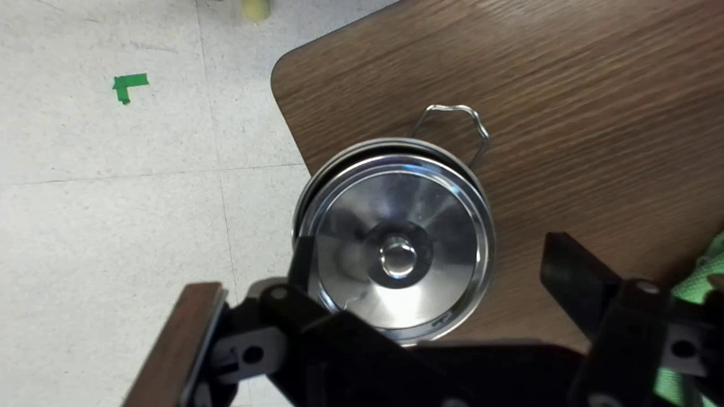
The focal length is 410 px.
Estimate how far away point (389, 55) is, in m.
0.218
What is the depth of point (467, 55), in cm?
21.8
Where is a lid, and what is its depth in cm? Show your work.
Pixel: (398, 222)
Endpoints: (311, 200), (486, 283)
Size in pixels = sqrt((486 - 311)^2 + (283 - 200)^2) = 194 px
Actual size ≈ 8.2 cm
Depth = focal length * actual size / size in pixels = 410 * 8.2 / 194 = 17.3 cm
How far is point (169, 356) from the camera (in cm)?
9.0
